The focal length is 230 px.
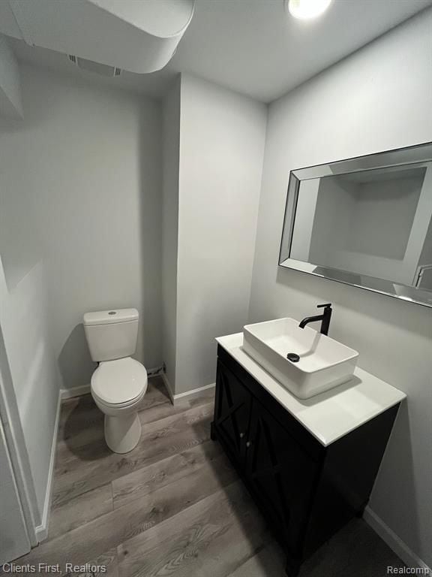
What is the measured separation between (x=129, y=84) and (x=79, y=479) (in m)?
2.52

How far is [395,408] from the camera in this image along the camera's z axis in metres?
1.09

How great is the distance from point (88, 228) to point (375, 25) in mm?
1942

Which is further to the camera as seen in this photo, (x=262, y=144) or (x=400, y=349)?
(x=262, y=144)

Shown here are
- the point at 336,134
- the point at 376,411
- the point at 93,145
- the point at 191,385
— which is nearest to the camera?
the point at 376,411

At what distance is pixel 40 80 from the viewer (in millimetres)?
1444

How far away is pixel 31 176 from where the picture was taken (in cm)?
153

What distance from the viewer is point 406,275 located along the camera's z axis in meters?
1.05

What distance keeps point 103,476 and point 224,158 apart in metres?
2.20

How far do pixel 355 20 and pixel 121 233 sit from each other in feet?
5.78

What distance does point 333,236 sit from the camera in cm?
139

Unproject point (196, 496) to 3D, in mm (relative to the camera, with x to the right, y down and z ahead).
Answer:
(-110, 1193, 1342)

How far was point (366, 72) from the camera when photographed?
114cm

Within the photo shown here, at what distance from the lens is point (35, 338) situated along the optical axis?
1.36 m

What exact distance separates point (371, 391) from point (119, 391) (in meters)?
1.41

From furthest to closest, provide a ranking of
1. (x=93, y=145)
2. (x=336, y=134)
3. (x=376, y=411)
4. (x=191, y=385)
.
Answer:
(x=191, y=385), (x=93, y=145), (x=336, y=134), (x=376, y=411)

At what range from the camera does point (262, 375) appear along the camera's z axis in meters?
1.17

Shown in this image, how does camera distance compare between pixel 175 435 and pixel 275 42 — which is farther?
pixel 175 435

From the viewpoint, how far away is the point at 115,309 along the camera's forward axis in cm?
196

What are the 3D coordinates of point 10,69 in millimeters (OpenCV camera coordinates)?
(-1088, -1159, 1241)

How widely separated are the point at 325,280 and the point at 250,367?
703 mm

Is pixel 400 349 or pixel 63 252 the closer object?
pixel 400 349

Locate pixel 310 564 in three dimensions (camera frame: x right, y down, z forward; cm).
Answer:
(44, 130, 110)
